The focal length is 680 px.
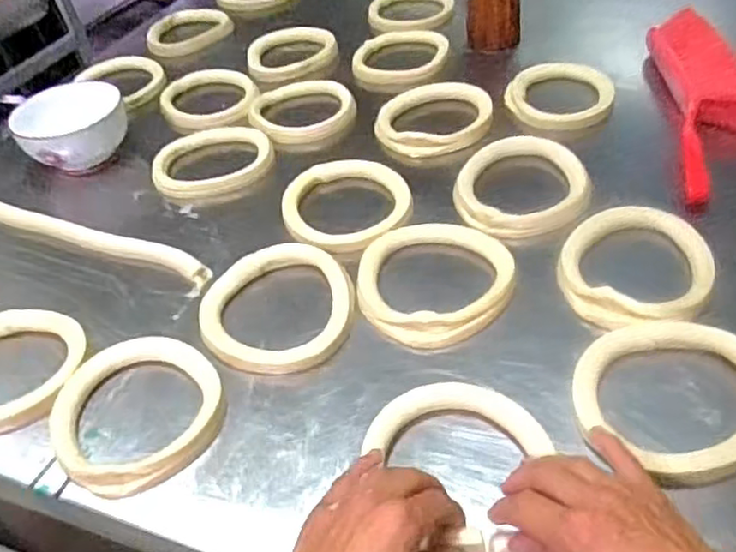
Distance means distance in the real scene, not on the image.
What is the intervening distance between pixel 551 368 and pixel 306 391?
0.211 metres

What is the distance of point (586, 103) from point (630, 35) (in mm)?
632

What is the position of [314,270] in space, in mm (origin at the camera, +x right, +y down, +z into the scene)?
(-54, -6, 701)

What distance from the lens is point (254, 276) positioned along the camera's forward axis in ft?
2.295

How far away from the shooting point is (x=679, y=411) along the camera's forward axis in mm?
520

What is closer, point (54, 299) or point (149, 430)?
point (149, 430)

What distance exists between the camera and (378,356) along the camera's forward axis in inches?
23.65

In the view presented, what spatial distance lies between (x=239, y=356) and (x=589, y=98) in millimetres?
581

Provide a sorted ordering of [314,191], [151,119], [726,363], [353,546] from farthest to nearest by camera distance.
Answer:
[151,119]
[314,191]
[726,363]
[353,546]

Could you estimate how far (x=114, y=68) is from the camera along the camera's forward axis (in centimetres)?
113.2

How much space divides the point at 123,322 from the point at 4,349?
0.106 meters

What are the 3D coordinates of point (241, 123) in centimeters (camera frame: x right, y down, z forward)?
(-17.6, -21.2, 96.2)

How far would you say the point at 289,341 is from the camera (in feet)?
2.119

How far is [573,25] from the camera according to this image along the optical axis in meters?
1.467

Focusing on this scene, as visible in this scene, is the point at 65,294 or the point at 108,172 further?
the point at 108,172

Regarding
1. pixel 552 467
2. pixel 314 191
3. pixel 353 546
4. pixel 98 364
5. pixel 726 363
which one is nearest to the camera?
pixel 353 546

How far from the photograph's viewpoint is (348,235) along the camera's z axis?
741 millimetres

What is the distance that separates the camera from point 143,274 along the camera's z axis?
72.9cm

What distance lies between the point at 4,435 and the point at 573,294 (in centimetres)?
50.9

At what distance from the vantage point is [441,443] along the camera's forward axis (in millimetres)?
527

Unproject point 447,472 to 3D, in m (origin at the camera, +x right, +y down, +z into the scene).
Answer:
(0.061, 0.149, 0.513)

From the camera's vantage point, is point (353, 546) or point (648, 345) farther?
point (648, 345)

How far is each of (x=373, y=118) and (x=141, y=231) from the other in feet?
1.125
